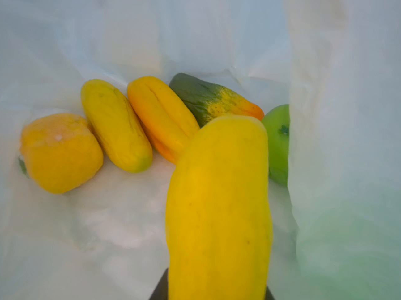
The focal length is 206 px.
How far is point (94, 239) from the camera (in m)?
0.193
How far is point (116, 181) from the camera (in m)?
0.221
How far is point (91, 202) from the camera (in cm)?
20.8
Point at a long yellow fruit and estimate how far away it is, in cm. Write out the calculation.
Location: (216, 204)
Edges: (165, 232), (271, 232)
Size in pixels = 271 - 165 = 106 px
Physical size ≈ 4.0 cm
Depth = focal length * physical size / size in pixels = 206 * 4.0 / 106 = 7.8 cm
